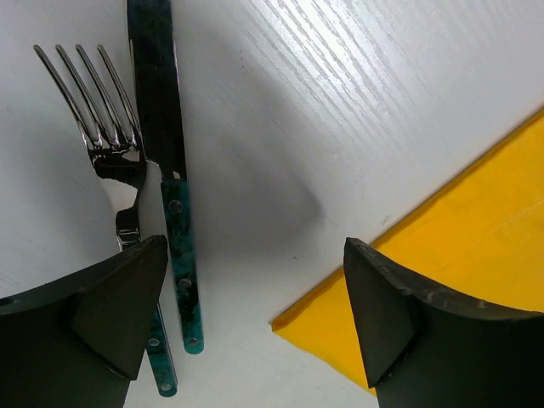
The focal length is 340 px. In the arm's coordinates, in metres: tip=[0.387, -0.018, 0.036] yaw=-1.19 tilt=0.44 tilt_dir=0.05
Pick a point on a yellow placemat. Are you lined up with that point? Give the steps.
Yellow placemat: at (473, 238)
Where the gripper would land: (248, 221)
Offset right in the image ≈ 0.125 m
Offset up in the image ≈ -0.018 m
Image right, in the arm's axes = (cos(yaw), sin(yaw)) = (cos(-1.19), sin(-1.19)) = (0.372, -0.928)
Image up, in the arm's axes = (-sin(yaw), cos(yaw)) = (0.928, 0.372)
Move = offset right * image right + offset up * image up = 0.125 * (0.372, -0.928) + (-0.018) * (0.928, 0.372) = (0.030, -0.123) m
Goal = tip + move = (0.387, -0.018) + (0.030, -0.123) = (0.417, -0.141) m
Distance to move = sqrt(0.030^2 + (-0.123)^2) = 0.127 m
Lined up (within 0.02 m)? 0.127 >= 0.02, so no
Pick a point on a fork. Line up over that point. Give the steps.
Fork: at (114, 149)
Where the gripper would land: (248, 221)
Offset right in the image ≈ -0.057 m
Offset up in the image ≈ 0.040 m
Image right, in the arm's axes = (cos(yaw), sin(yaw)) = (cos(-1.19), sin(-1.19)) = (0.372, -0.928)
Image up, in the arm's axes = (-sin(yaw), cos(yaw)) = (0.928, 0.372)
Move = offset right * image right + offset up * image up = -0.057 * (0.372, -0.928) + 0.040 * (0.928, 0.372) = (0.016, 0.068) m
Goal = tip + move = (0.387, -0.018) + (0.016, 0.068) = (0.403, 0.050) m
Distance to move = sqrt(0.016^2 + 0.068^2) = 0.070 m
Already lined up (within 0.02 m)? 0.070 >= 0.02, so no
